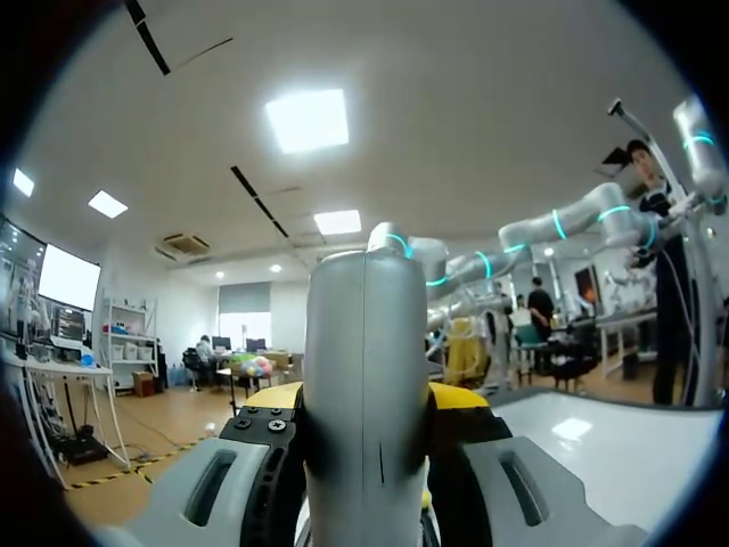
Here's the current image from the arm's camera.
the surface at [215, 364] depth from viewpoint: 393.4 cm
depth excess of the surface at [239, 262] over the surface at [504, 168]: 181.4 cm
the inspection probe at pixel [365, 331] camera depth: 7.6 cm
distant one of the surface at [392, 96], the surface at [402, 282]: The surface at [392, 96]
